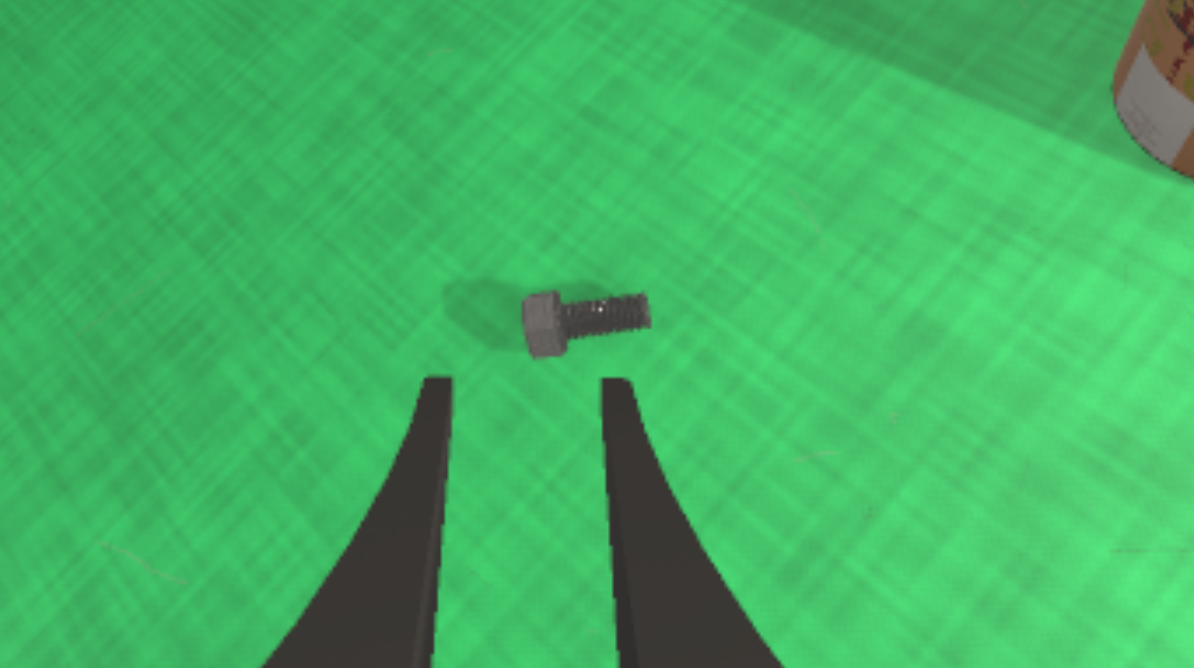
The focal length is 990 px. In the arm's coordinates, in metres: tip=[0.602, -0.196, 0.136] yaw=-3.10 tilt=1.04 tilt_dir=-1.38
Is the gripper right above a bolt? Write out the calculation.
Bolt: at (579, 323)
Where the gripper would land if it went straight down: (632, 523)
Error right in the image: about -0.010 m
Error up in the image: about 0.046 m
Image right, in the arm's axes = (cos(yaw), sin(yaw)) = (cos(-3.10), sin(-3.10)) = (-0.999, -0.042)
Image up, in the arm's axes = (-sin(yaw), cos(yaw)) = (0.042, -0.999)
Move = error right * image right + error up * image up = -0.010 * (-0.999, -0.042) + 0.046 * (0.042, -0.999) = (0.012, -0.046) m
Goal = tip + move = (0.602, -0.196) + (0.012, -0.046) = (0.614, -0.242) m
Distance to move = sqrt(0.012^2 + (-0.046)^2) = 0.048 m
Lined up (within 0.02 m)? 0.048 >= 0.02, so no
